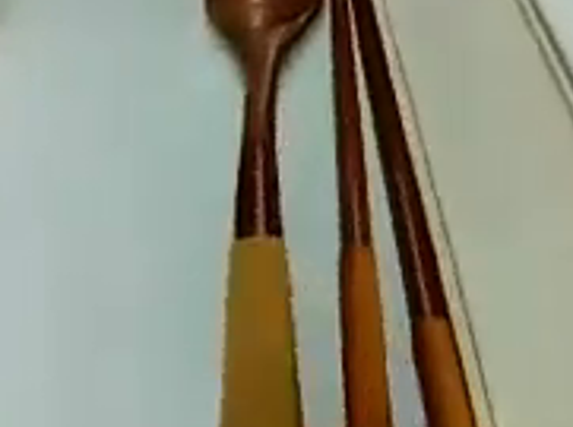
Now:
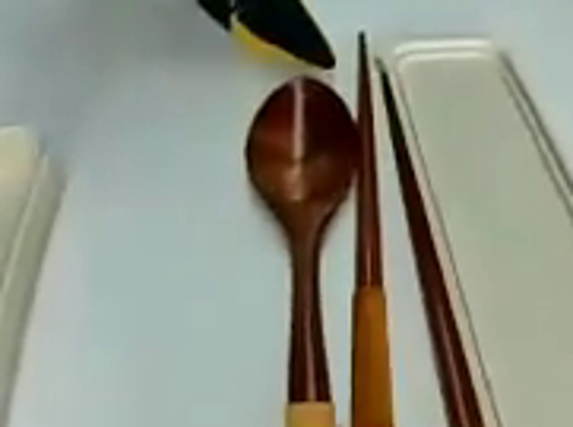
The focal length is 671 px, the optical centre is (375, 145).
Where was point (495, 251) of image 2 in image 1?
[459, 88]
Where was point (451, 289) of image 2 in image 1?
[408, 125]
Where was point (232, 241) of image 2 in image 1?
[168, 73]
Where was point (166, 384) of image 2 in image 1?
[84, 225]
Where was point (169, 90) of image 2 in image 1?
out of view
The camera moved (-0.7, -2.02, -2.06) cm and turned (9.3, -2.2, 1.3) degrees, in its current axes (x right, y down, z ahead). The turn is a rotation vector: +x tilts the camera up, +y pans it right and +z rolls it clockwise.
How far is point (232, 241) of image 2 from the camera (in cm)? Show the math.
Same point in image 1: (168, 73)
Lens distortion: too large to triangulate
Depth ≈ 21.3 cm
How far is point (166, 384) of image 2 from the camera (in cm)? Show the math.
Same point in image 1: (84, 225)
Lens distortion: too large to triangulate
Depth ≈ 17.0 cm
